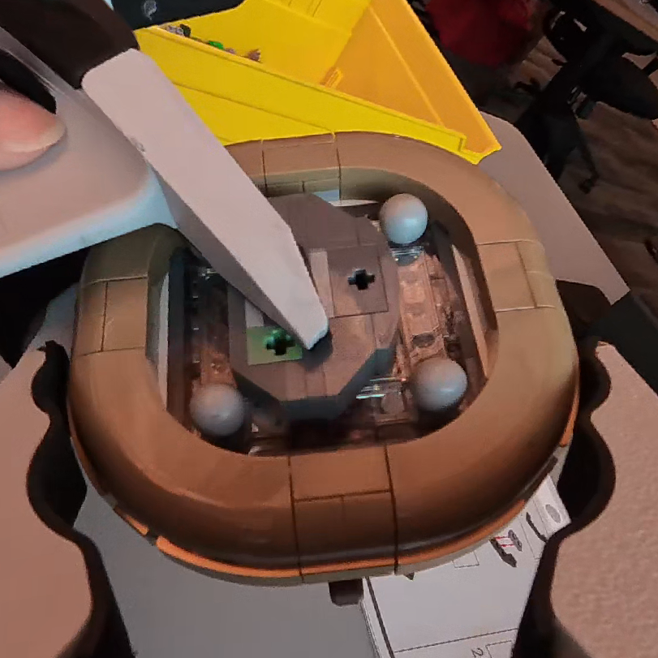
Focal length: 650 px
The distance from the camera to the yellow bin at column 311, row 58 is 581 mm.
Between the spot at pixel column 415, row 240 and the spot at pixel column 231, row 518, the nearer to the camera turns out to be the spot at pixel column 231, row 518.
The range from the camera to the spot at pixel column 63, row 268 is 158 mm.
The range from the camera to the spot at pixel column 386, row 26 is 545 mm.
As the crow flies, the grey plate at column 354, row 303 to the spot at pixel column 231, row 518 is 45 mm.
